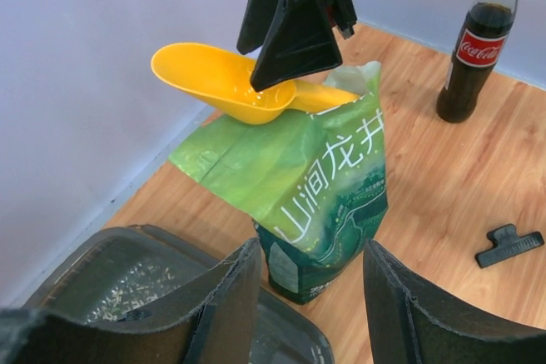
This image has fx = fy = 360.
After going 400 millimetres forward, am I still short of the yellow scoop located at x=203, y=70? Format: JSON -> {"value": false}
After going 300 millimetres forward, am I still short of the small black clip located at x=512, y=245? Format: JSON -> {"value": false}
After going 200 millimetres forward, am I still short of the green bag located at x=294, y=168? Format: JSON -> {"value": false}
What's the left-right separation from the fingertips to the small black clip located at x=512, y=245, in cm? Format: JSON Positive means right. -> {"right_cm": 27.7}
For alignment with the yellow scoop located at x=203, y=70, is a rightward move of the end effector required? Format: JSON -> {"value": false}
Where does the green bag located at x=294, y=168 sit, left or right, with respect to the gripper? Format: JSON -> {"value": "left"}
